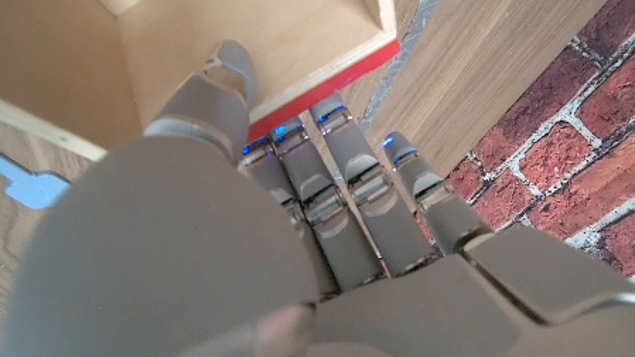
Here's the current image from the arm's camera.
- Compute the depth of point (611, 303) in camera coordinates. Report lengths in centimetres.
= 5.6
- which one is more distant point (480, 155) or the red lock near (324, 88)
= point (480, 155)
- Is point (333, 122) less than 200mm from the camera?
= yes
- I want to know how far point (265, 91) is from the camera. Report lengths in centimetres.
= 13.6
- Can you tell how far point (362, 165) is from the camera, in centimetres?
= 12.2
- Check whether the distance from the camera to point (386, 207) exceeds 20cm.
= no
